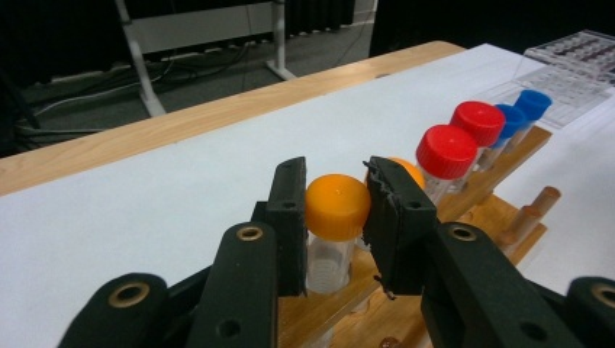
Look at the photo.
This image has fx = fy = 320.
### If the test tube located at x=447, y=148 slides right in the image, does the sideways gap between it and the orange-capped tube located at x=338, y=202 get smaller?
No.

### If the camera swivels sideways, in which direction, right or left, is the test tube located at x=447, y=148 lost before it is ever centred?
Left.

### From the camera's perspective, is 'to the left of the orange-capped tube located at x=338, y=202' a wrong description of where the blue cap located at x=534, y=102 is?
Yes.

